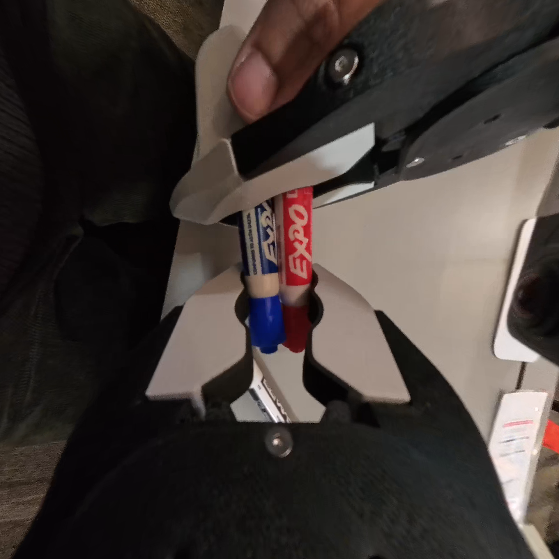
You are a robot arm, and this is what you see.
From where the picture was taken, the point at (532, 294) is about 80 mm away.
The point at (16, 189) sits 163 mm from the camera.
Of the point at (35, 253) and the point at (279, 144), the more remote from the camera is the point at (35, 253).
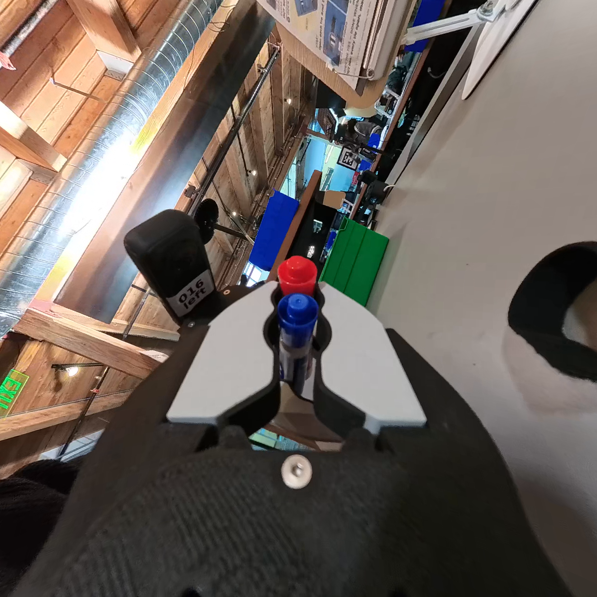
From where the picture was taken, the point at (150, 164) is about 2579 mm away.
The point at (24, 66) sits 1904 mm from the camera.
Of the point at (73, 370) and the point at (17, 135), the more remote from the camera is the point at (73, 370).
